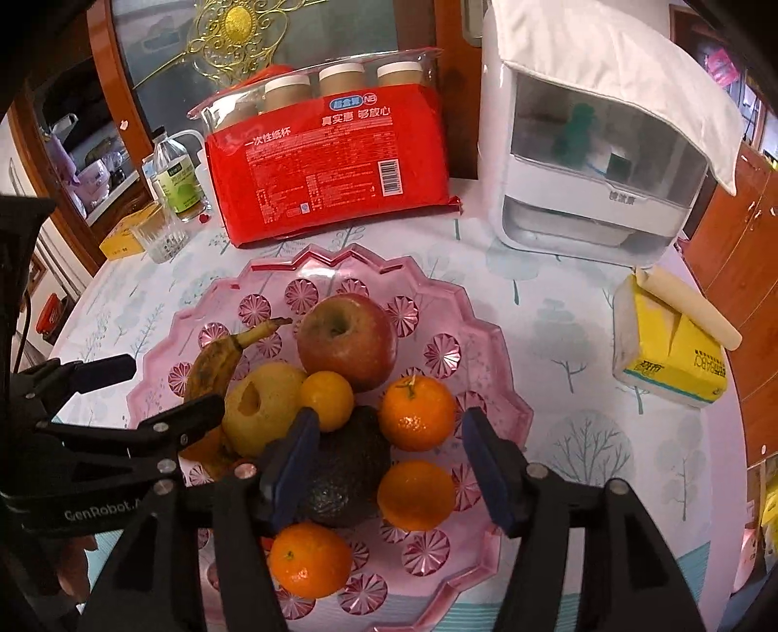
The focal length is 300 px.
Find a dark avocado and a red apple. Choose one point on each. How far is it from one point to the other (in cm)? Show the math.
Dark avocado: at (348, 466), depth ~ 14.5 cm
Red apple: at (346, 340), depth ~ 16.9 cm
Offset in the image plane ~ 6.6 cm
Depth offset = 16.9 - 14.5 = 2.4 cm
Straight-line distance = sqrt(offset in the image plane**2 + depth offset**2) = sqrt(6.6**2 + 2.4**2) = 7.0 cm
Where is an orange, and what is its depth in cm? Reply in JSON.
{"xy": [416, 493], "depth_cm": 12.7}
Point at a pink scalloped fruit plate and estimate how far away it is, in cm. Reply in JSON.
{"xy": [486, 340], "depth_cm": 17.0}
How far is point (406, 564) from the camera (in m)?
0.124
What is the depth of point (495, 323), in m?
0.253
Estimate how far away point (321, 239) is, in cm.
34.2
